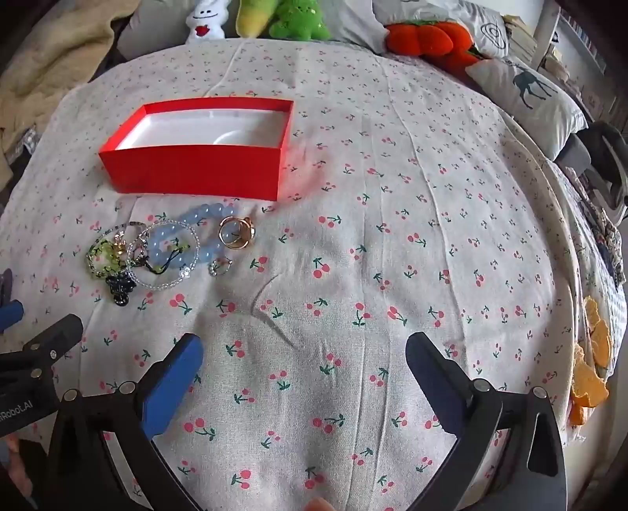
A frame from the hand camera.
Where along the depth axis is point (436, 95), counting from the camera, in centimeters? 35 cm or so.
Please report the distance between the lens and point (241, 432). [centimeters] Looks like 11 cm.
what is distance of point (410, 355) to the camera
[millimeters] About 96 mm.
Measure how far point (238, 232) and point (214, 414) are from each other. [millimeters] 133 mm
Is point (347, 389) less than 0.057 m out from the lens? no
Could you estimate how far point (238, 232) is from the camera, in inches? Somewhere near 7 in.
